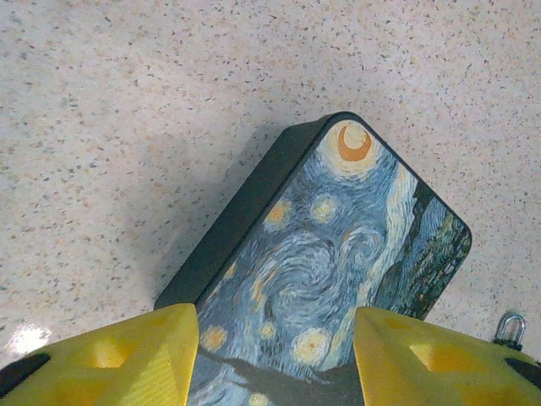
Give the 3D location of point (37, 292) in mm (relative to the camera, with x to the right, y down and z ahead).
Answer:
(-146, 56, 204)

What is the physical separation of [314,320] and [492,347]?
0.385ft

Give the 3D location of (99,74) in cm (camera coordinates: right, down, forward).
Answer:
(-10.4, -7.8, 19.7)

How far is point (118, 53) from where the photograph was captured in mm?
199

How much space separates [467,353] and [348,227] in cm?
11.1

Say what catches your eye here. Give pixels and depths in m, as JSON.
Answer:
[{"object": "box", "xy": [339, 253], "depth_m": 0.176}, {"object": "padlock", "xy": [510, 328], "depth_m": 0.337}]

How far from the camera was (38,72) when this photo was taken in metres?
0.188

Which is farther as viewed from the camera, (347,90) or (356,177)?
(347,90)

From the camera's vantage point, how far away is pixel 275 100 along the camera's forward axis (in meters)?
0.231

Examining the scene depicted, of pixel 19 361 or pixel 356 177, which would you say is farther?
pixel 356 177

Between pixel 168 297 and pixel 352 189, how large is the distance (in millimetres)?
128

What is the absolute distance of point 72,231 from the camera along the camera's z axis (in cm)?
20.5

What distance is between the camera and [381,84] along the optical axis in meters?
0.253

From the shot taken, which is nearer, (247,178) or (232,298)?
(232,298)

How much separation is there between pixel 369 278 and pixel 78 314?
0.186 m

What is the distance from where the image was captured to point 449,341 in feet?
0.228

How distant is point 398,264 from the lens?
18.9 cm

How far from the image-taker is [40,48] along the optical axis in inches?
7.36
